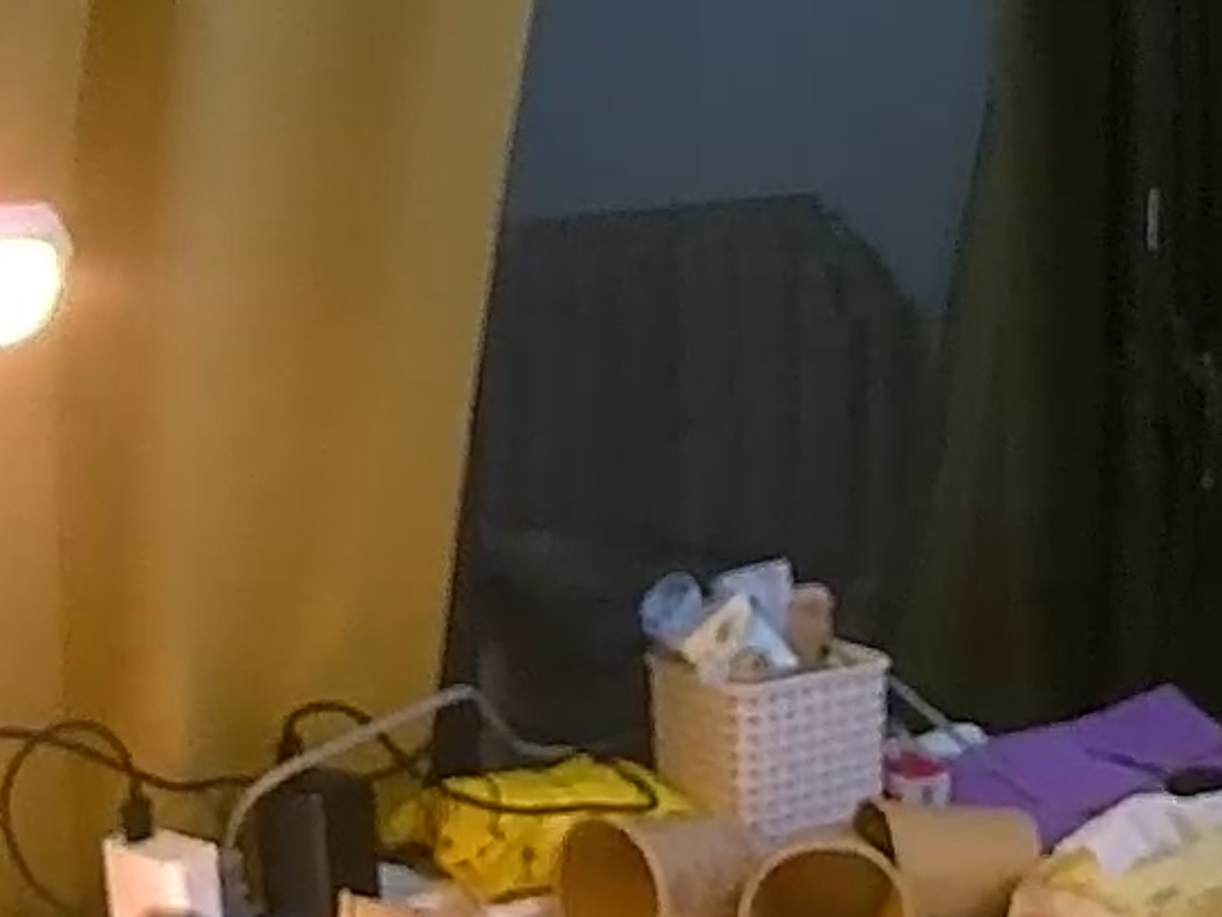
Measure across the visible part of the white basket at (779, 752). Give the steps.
Actual span ≈ 12.0 cm
Edges: (656, 754), (885, 740)
Span in pixels = sqrt((885 - 656)^2 + (754 - 740)^2) = 229 px
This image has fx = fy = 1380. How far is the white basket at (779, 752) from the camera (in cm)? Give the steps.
Distance = focal length * actual span / span in pixels = 1380 * 12.0 / 229 = 72.3 cm
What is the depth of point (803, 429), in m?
1.132
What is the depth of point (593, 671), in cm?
87.9
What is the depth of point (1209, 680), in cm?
130.8
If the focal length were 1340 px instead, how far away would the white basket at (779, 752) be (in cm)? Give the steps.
Distance = focal length * actual span / span in pixels = 1340 * 12.0 / 229 = 70.2 cm
